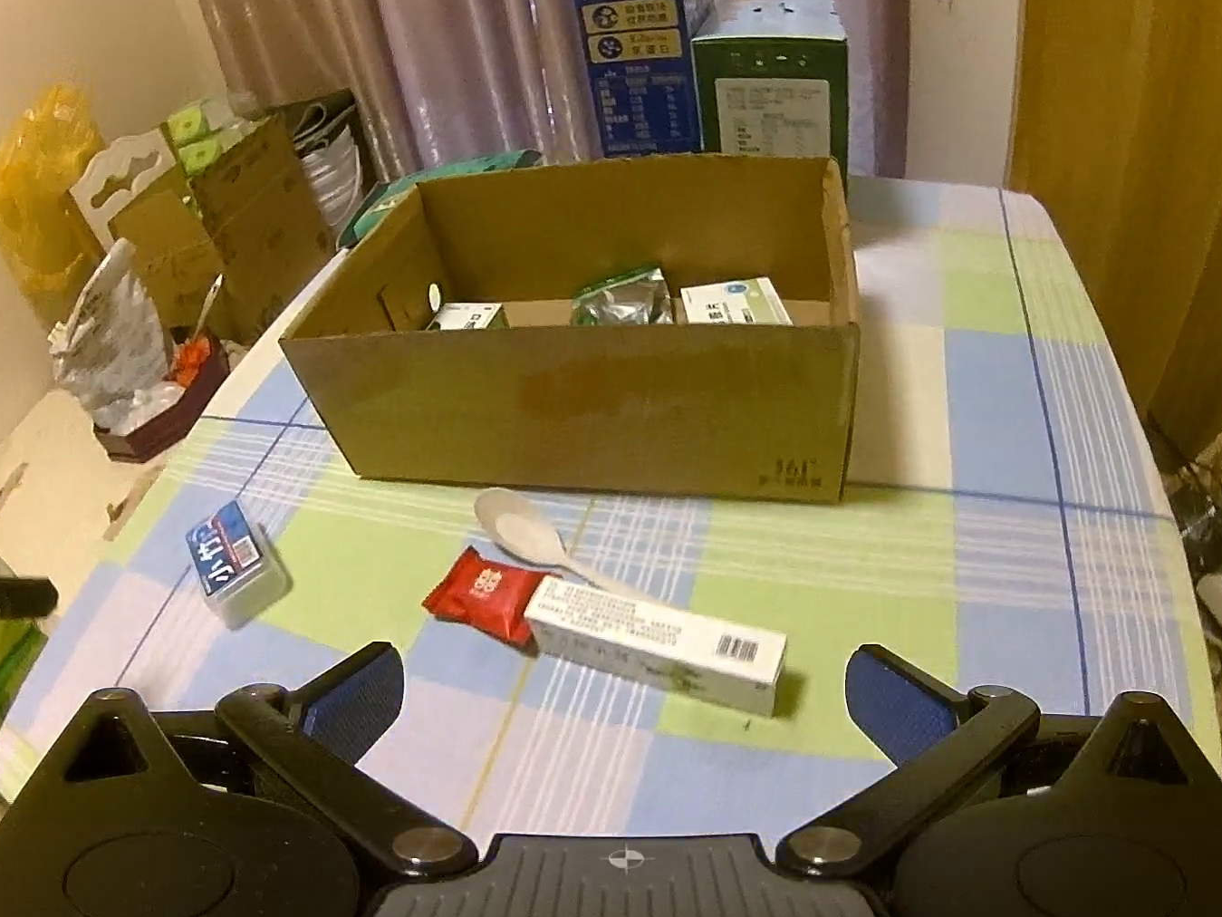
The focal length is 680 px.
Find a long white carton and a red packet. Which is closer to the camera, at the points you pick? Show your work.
Long white carton: pixel (659, 645), depth ≈ 30.0 cm
Red packet: pixel (483, 595), depth ≈ 35.3 cm
Comparison: 30.0 < 35.3
Closer to the camera: long white carton
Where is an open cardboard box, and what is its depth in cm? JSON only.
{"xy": [591, 405], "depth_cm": 35.8}
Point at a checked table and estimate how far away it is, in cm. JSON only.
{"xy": [990, 423], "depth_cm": 40.5}
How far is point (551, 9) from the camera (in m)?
1.205
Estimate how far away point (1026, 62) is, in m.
0.497
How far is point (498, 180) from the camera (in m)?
0.478
